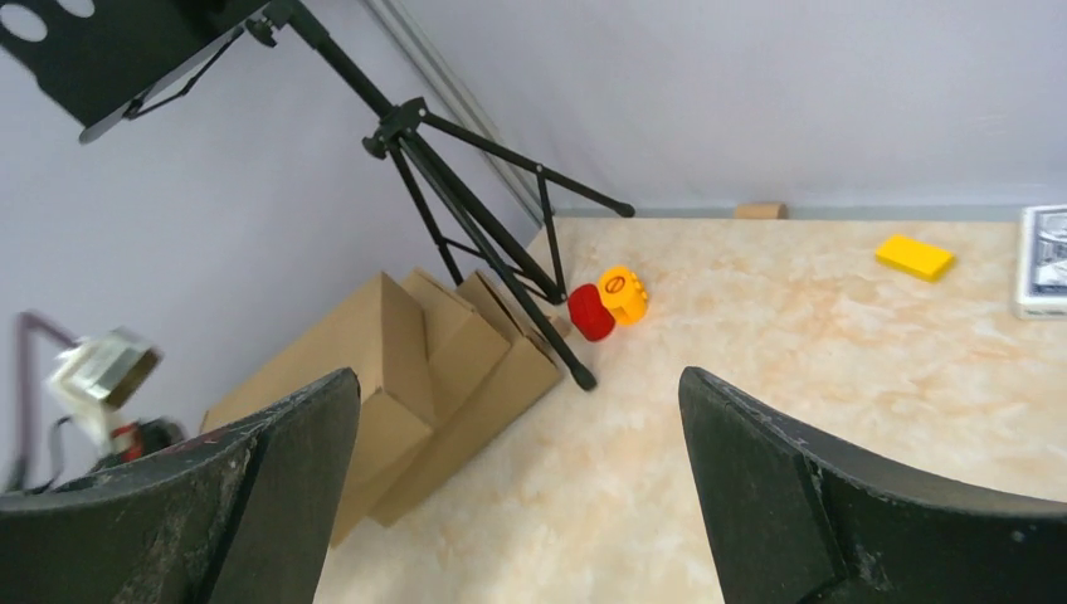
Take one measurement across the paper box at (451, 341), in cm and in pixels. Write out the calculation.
Real size ≈ 6.8 cm
Edge pixels: (428, 347), (496, 330)
Size in pixels = √((496 - 428)² + (347 - 330)²) = 70 px
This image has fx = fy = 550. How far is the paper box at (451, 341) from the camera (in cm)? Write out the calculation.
Distance = focal length · real size / size in pixels = 550 · 6.8 / 70 = 53.4 cm
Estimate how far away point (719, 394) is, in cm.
12.2
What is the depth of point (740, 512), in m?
0.108
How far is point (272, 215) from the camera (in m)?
0.634
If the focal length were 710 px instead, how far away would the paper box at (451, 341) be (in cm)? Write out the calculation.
Distance = focal length · real size / size in pixels = 710 · 6.8 / 70 = 69.0 cm
